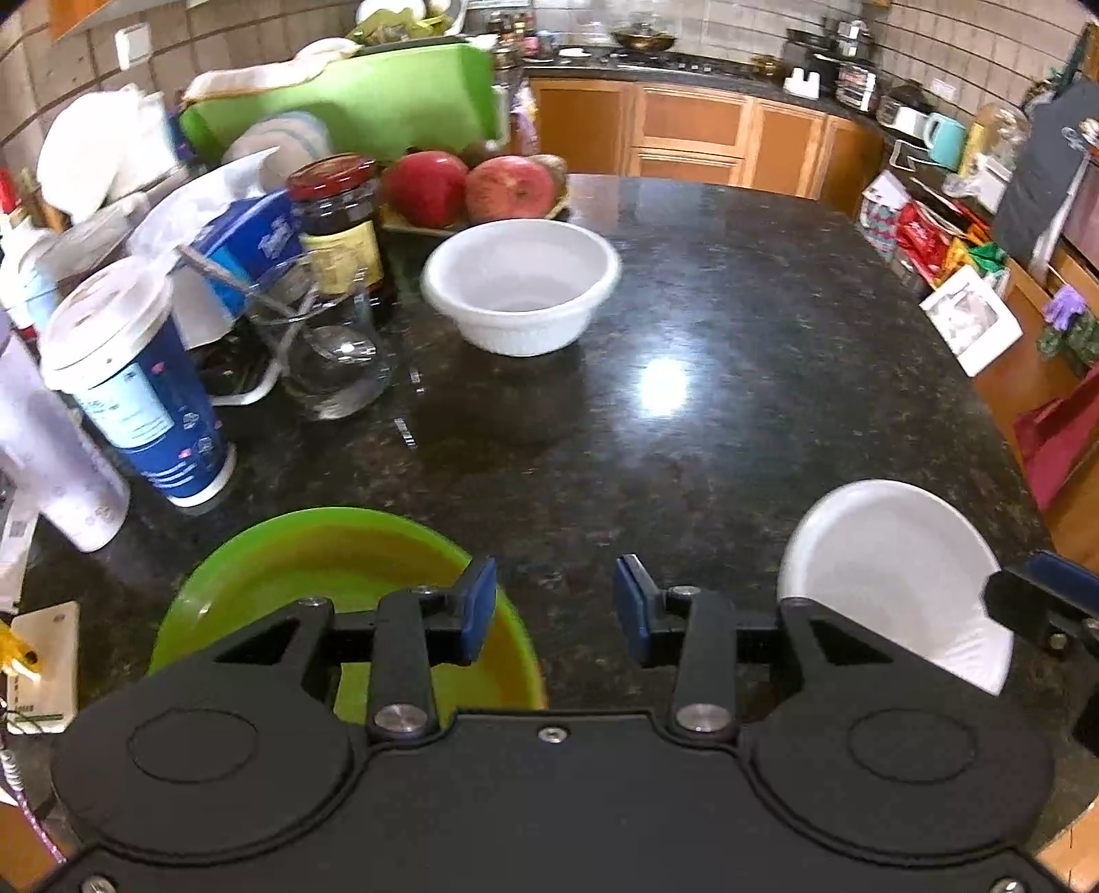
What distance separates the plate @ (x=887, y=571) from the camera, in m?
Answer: approx. 0.213 meters
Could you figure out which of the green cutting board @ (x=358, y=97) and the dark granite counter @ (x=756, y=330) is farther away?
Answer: the green cutting board
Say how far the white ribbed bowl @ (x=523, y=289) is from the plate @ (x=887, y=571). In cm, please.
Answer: approx. 30.8 centimeters
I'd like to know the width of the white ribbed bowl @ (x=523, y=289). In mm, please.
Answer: approx. 120 millimeters
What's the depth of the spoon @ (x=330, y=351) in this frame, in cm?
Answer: approx. 30.2 centimeters
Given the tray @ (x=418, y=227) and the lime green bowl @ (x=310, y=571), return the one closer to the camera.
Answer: the lime green bowl
